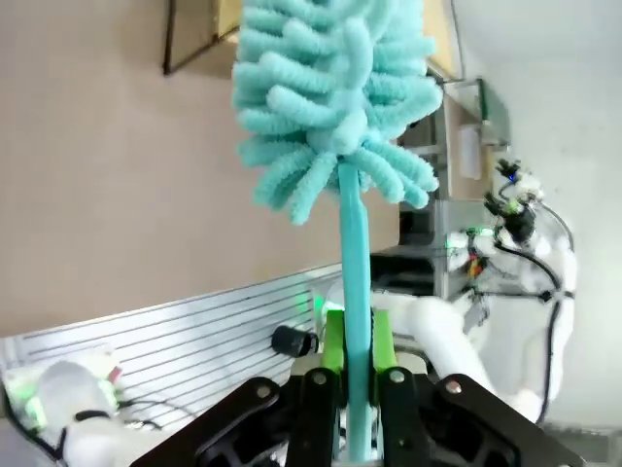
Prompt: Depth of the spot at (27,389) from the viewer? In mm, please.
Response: ~432 millimetres.

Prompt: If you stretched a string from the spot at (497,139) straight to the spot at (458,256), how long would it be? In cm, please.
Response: ~101.3 centimetres.

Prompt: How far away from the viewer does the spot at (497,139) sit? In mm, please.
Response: ~2273 millimetres.

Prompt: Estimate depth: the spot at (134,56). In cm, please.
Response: ~46.2 centimetres.

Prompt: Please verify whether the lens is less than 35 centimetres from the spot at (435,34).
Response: No.

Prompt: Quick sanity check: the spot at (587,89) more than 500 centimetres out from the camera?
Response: No.

